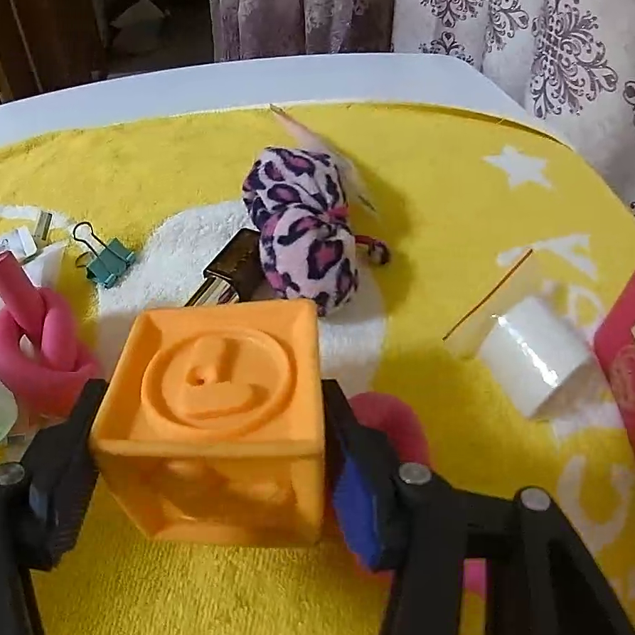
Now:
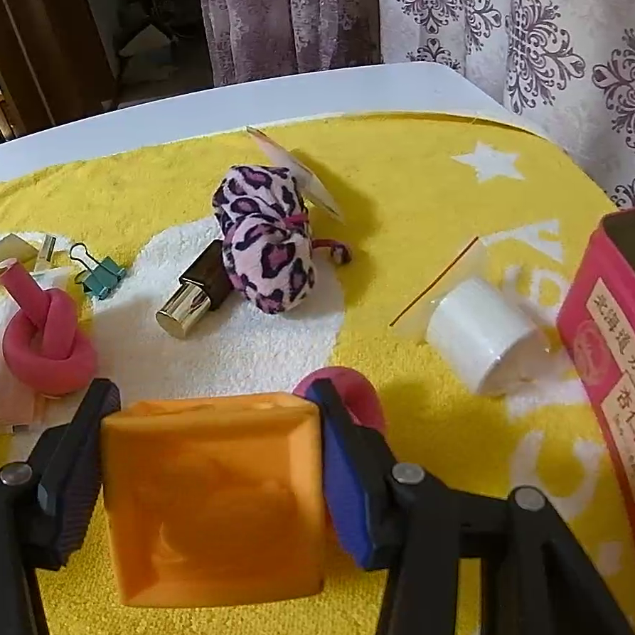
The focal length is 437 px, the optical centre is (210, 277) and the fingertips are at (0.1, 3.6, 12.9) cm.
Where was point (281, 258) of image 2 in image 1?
[328, 257]
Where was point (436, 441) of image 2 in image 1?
[488, 467]
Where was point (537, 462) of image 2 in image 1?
[580, 489]
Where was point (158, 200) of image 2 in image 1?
[169, 177]
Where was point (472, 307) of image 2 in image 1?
[532, 328]
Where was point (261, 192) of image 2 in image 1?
[302, 179]
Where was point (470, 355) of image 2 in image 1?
[526, 377]
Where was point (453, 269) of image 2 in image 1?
[506, 284]
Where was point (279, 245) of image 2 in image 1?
[326, 242]
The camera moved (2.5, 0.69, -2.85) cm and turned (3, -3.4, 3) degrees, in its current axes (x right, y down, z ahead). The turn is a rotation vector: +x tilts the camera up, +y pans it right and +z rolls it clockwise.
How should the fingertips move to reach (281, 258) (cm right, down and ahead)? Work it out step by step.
Same point in image 1: (328, 257)
Lens distortion: small
With the camera's turn undone = (328, 257) rotated by (-3, 3.4, -3) degrees = (355, 273)
Shift in x = 355 − 281 = 74 px
Pixels from centre = 355 − 210 = 145 px
Depth = (focal length × move right − pixels from centre × move ahead) / shift = (437 × 2.5 − 145 × (-2.85)) / 74 = (1092.5 − (-413.25)) / 74 = 1505.75 / 74 = 20.3 cm
Right of the camera = (x − centre x) × depth / focal length = (281 − 210) × 20.3 / 437 = 3.3 cm
Down from the camera = (y − centre y) × depth / focal length = (258 − 277) × 20.3 / 437 = -0.9 cm
Offset = (right, down, depth) − fingertips = (3.3, -0.9, 20.3) − (0.1, 3.6, 12.9) = (3.2, -4.5, 7.4) cm
Would the fingertips close on that exact spot? no
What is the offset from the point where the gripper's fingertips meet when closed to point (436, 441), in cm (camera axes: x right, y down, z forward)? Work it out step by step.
Same point in image 1: (488, 467)
Lens distortion: too large to triangulate
Depth by eye ≈ 14.5 cm
Right of the camera ≈ 8.8 cm
Down from the camera ≈ 6.4 cm
Offset = (right, down, depth) − fingertips = (8.8, 6.4, 14.5) − (0.1, 3.6, 12.9) = (8.7, 2.8, 1.6) cm
Would the fingertips close on that exact spot? no
